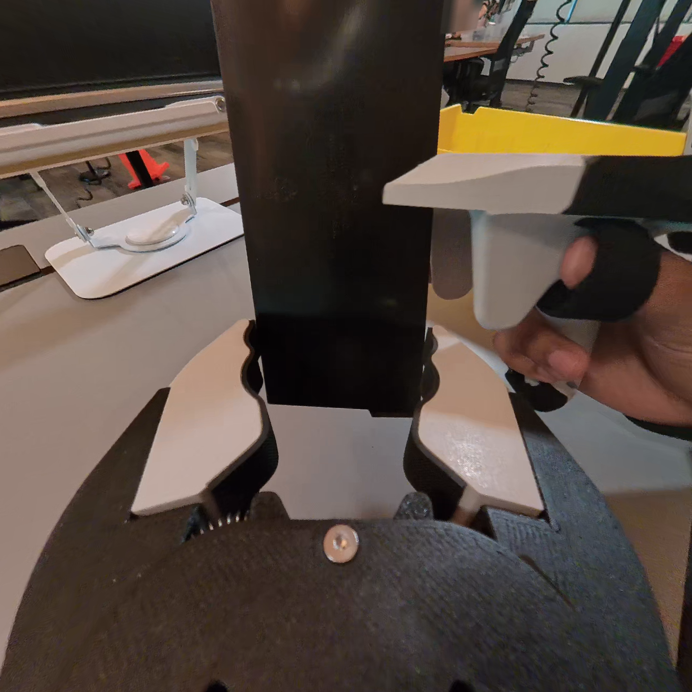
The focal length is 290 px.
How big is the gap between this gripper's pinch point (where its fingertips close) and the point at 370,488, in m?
0.106

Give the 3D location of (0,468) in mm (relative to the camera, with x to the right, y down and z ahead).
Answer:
(-230, 82, 193)

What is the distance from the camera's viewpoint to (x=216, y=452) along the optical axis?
0.070m

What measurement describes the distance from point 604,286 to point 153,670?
14.1 centimetres

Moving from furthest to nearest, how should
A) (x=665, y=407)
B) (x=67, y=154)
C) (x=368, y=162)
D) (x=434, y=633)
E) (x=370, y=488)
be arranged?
(x=67, y=154)
(x=370, y=488)
(x=665, y=407)
(x=368, y=162)
(x=434, y=633)

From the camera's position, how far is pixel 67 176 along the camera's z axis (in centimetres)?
264.3

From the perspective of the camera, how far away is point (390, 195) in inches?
3.80

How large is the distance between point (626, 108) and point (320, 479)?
7.513ft

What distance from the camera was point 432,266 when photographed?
142 mm

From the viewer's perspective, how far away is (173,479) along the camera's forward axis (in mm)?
64

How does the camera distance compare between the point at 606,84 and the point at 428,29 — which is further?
the point at 606,84

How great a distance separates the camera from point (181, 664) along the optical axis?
0.125ft

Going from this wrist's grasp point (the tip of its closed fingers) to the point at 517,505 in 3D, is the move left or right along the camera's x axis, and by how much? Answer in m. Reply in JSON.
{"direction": "right", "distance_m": 0.037}

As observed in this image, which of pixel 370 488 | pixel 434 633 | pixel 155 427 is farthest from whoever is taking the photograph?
pixel 370 488

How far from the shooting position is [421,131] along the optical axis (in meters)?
0.096

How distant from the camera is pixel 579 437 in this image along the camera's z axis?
20.0cm

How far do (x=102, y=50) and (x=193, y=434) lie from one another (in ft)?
1.114

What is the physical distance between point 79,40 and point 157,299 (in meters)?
0.204

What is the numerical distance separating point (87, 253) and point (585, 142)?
0.642m

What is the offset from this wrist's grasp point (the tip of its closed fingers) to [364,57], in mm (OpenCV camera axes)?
(7, -80, -55)

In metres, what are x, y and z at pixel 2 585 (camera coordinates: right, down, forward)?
(-0.181, 0.126, 0.153)

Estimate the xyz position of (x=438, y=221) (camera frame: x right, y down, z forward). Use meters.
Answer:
(0.042, -0.056, 0.132)

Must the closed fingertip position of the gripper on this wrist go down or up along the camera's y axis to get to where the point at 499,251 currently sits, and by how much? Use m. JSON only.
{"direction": "up", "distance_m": 0.023}

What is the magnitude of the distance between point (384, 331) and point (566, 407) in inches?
7.18

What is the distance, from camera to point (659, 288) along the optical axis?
0.104m

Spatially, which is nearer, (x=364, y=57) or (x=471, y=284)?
(x=364, y=57)
